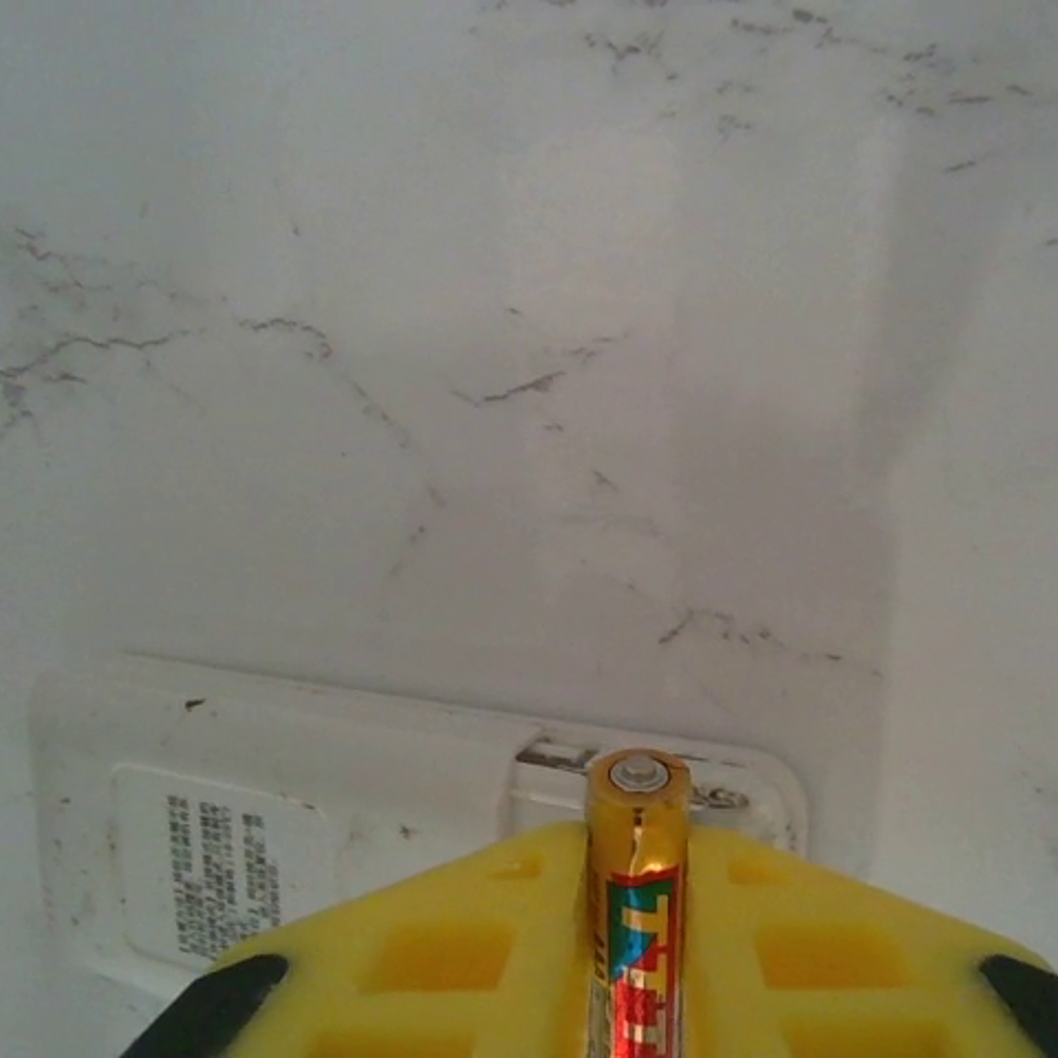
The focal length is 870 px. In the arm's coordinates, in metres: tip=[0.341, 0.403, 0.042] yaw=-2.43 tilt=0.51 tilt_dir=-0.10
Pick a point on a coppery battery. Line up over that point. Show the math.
Coppery battery: at (638, 884)
Spot straight below the gripper: (637, 871)
Error right in the picture ~ 0.003 m
Error up in the picture ~ 0.003 m
Picture right, in the arm's axes = (cos(yaw), sin(yaw)) = (cos(-2.43), sin(-2.43)) = (-0.757, -0.653)
Picture up, in the arm's axes = (-sin(yaw), cos(yaw)) = (0.653, -0.757)
Move = error right * picture right + error up * picture up = 0.003 * (-0.757, -0.653) + 0.003 * (0.653, -0.757) = (0.000, -0.004) m
Target = tip + move = (0.341, 0.403) + (0.000, -0.004) = (0.341, 0.399) m
Distance to move = sqrt(0.000**2 + (-0.004)**2) = 0.004 m
Lined up before the move (within 0.02 m)? 0.004 < 0.02, so yes
